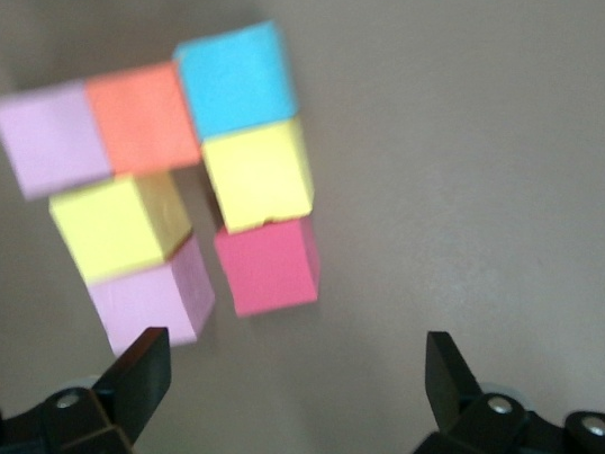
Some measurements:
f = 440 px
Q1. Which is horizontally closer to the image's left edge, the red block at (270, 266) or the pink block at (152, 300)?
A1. The pink block

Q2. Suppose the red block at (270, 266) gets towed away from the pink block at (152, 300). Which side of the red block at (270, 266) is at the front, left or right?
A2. Right

